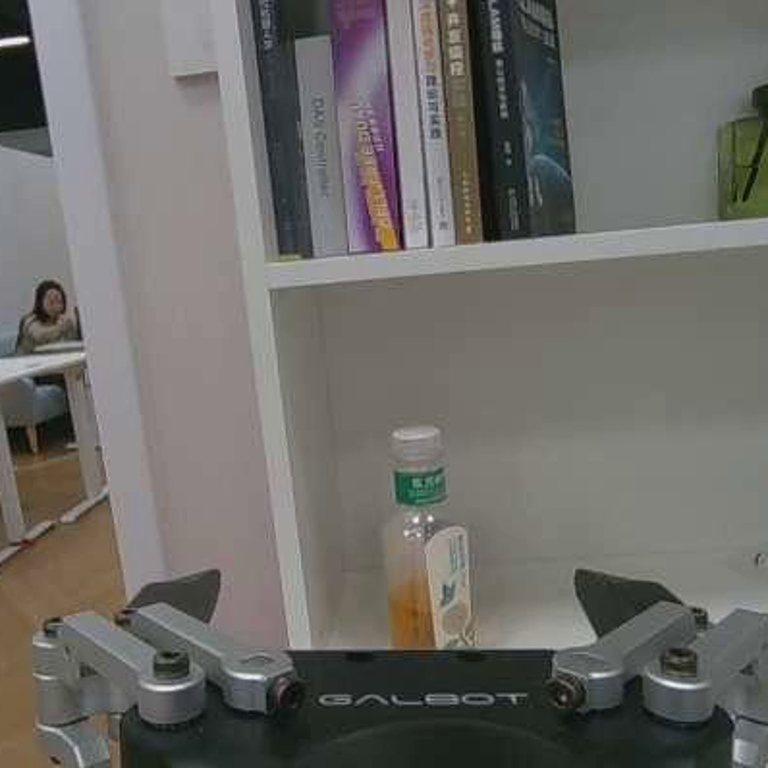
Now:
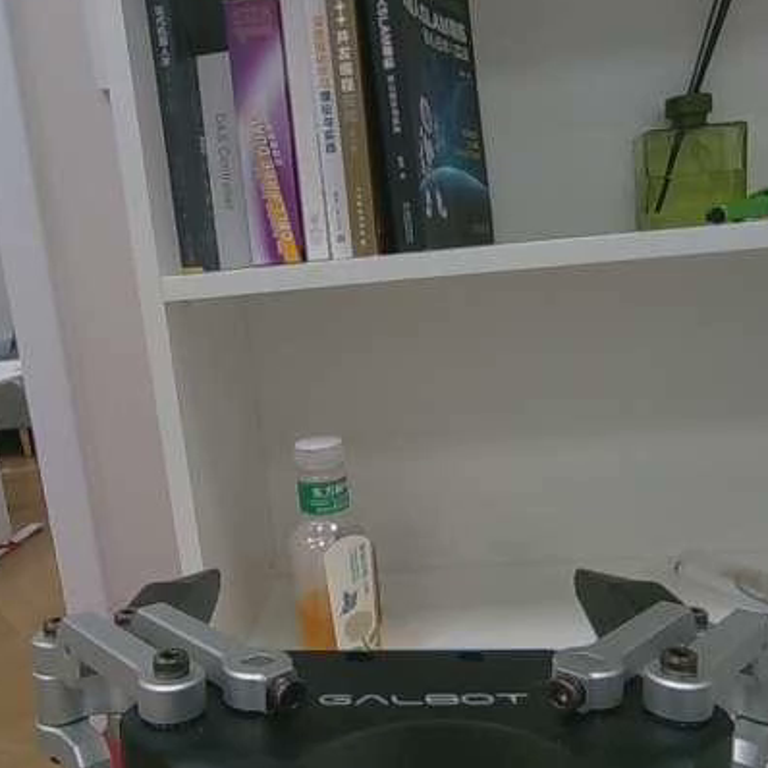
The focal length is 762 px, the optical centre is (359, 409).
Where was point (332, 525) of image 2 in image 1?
[429, 517]
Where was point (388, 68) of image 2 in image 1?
[497, 52]
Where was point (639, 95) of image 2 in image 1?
[726, 84]
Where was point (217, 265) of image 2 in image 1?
[311, 252]
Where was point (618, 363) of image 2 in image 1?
[696, 354]
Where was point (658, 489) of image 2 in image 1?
[734, 481]
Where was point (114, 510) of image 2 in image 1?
[179, 504]
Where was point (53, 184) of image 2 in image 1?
[123, 172]
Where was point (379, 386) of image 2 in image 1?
[453, 378]
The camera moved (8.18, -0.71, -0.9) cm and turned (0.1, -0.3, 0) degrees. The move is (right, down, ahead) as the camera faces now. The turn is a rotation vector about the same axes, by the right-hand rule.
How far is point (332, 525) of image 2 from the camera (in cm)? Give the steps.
Same point in image 1: (429, 517)
Lens distortion: small
With the camera's turn undone = (429, 517) rotated by (-0.1, 0.3, 0) degrees = (433, 518)
Shift in x = 433 - 332 = 101 px
Pixels from centre = 433 - 359 = 74 px
Depth = (focal length · move right - pixels from centre · move ahead) / shift = (762 · 8.18 - 74 · (-0.9)) / 101 = (6233.16 - (-66.6)) / 101 = 6299.76 / 101 = 62.4 cm
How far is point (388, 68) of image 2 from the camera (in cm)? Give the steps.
Same point in image 1: (497, 52)
Lens distortion: small
With the camera's turn undone = (497, 52) rotated by (-0.1, 0.3, 0) degrees = (501, 53)
Shift in x = 501 - 388 = 113 px
Pixels from centre = 501 - 359 = 142 px
Depth = (focal length · move right - pixels from centre · move ahead) / shift = (762 · 8.18 - 142 · (-0.9)) / 113 = (6233.16 - (-127.8)) / 113 = 6360.96 / 113 = 56.3 cm
